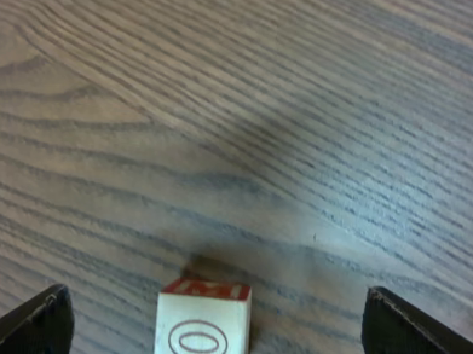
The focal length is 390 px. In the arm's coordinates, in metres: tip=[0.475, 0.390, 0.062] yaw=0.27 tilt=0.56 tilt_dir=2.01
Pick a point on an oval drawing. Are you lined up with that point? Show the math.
Oval drawing: pixel (196, 338)
Going straight down, the gripper lands at: (232, 270)
Error right in the image ≈ -0.009 m
Error up in the image ≈ -0.018 m
Image right, in the arm's axes = (cos(yaw), sin(yaw)) = (cos(0.27), sin(0.27)) = (0.964, 0.267)
Image up, in the arm's axes = (-sin(yaw), cos(yaw)) = (-0.267, 0.964)
Move = error right × image right + error up × image up = -0.009 × (0.964, 0.267) + (-0.018) × (-0.267, 0.964) = (-0.004, -0.020) m
Goal = tip + move = (0.475, 0.390) + (-0.004, -0.020) = (0.471, 0.370) m
Length of the move = √((-0.004)² + (-0.020)²) = 0.02040 m
Lined up (within 0.02 m)? 0.02040 ≥ 0.02, so no
